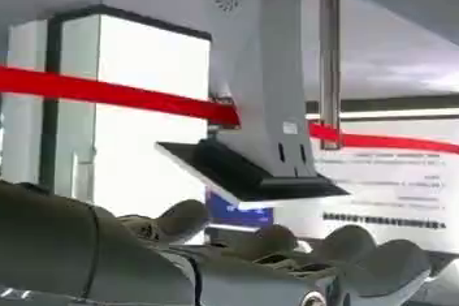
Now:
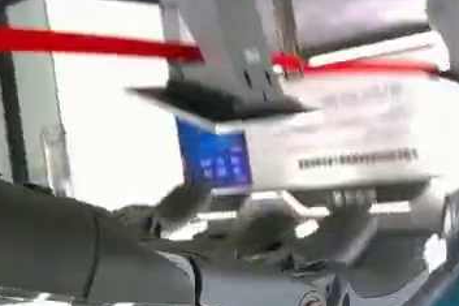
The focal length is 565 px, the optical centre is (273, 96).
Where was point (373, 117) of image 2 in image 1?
[406, 184]
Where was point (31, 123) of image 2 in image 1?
[65, 143]
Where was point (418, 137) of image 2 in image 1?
[449, 213]
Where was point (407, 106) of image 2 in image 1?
[443, 176]
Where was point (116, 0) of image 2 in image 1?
[169, 31]
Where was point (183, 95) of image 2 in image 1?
[212, 158]
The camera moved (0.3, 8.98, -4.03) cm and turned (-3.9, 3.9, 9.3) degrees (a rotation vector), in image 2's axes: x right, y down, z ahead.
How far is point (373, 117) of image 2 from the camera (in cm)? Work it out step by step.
Match in image 1: (406, 184)
Lens distortion: small
Corrected for the turn = (406, 184) rotated by (3.9, -3.9, -9.3) degrees = (374, 125)
Parallax in y = 125 − 117 = 8 px, too small to triangulate
Estimated depth ≈ 750.9 cm
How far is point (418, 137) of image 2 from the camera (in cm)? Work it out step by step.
Match in image 1: (449, 213)
Lens distortion: small
Corrected for the turn = (449, 213) rotated by (3.9, -3.9, -9.3) degrees = (419, 146)
Parallax in y = 146 − 137 = 9 px, too small to triangulate
Estimated depth ≈ 720.2 cm
